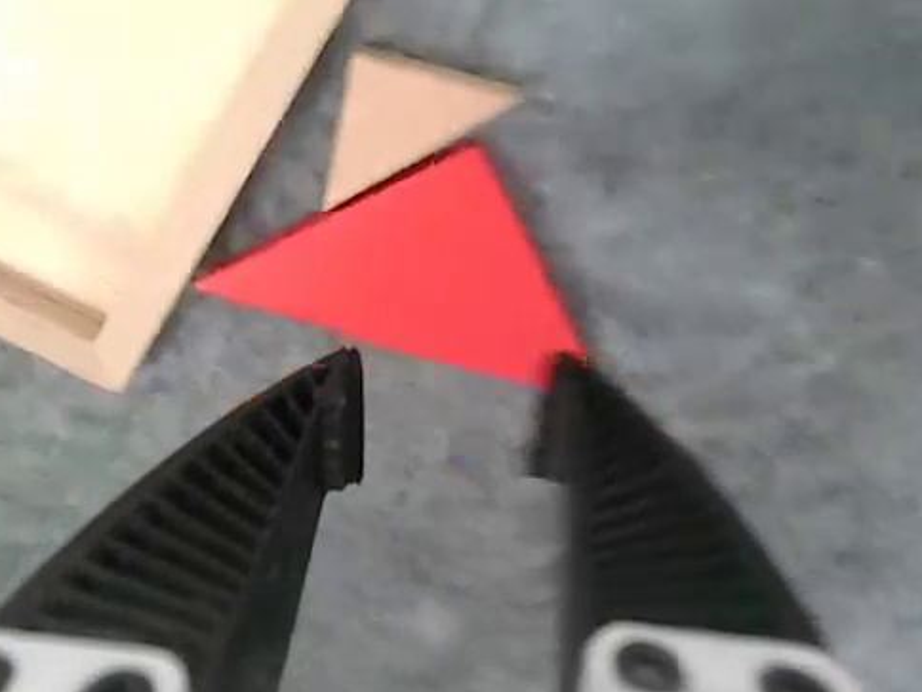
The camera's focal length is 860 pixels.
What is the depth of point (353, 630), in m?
0.235
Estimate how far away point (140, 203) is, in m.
0.185
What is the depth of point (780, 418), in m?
0.210
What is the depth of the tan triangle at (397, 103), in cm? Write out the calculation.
Physical span ≈ 2.5 cm
Endpoints: (368, 47), (425, 157)
Span in pixels = √((425 - 368)² + (157 - 47)²) = 124 px
Depth = focal length × physical span / span in pixels = 860 × 2.5 / 124 = 17.3 cm
